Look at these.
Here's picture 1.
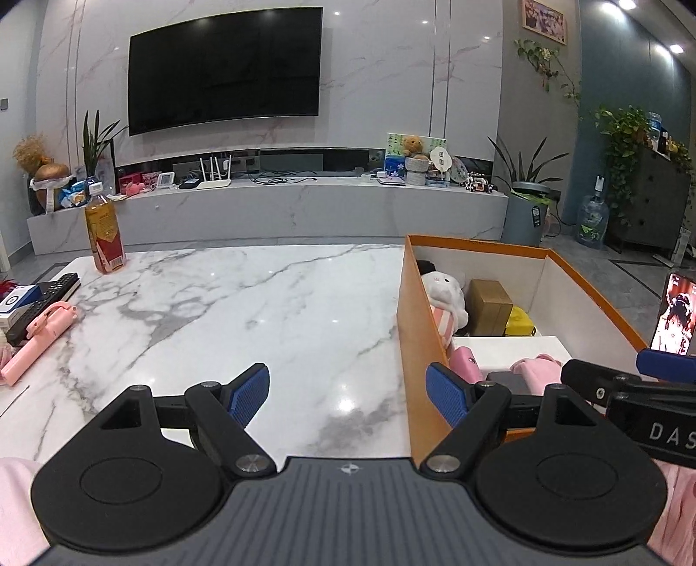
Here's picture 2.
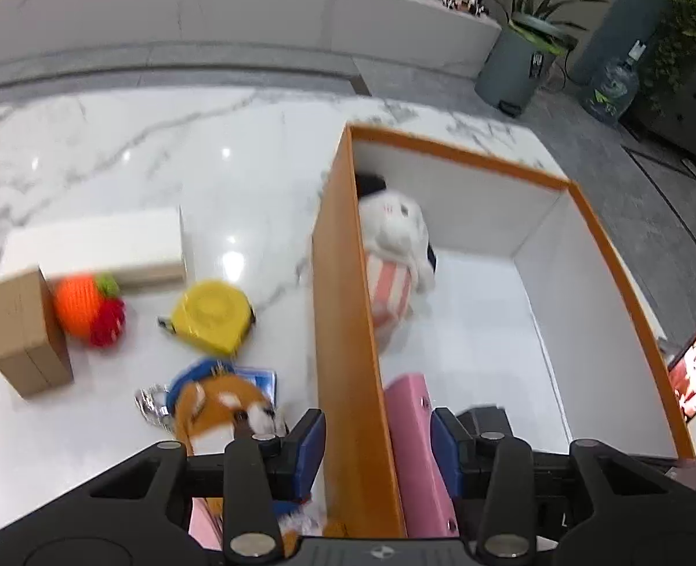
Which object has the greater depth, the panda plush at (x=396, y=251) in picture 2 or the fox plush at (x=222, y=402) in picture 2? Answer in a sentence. The panda plush is the farther one.
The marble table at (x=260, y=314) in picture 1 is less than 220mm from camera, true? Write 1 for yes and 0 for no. 0
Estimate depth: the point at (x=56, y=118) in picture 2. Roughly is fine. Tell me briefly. 398mm, roughly.
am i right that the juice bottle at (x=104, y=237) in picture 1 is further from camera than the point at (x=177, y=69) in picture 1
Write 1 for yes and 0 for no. 0
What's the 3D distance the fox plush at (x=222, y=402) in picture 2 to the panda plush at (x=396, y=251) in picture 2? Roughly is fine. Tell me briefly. Best guess: 156mm.
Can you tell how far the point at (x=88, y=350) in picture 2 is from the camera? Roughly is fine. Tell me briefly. 263mm or so.
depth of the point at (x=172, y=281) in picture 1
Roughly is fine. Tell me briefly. 512mm.
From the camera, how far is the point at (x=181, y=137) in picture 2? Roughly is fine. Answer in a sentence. Its depth is about 422mm.
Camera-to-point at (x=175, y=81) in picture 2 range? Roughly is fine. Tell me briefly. 1219mm from the camera.
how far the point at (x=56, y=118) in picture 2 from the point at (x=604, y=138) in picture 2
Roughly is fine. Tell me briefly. ~2377mm
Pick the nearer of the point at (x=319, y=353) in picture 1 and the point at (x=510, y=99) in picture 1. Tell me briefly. Should be the point at (x=319, y=353) in picture 1.
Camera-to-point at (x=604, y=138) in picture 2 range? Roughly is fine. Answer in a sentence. The point at (x=604, y=138) in picture 2 sits about 1942mm away.
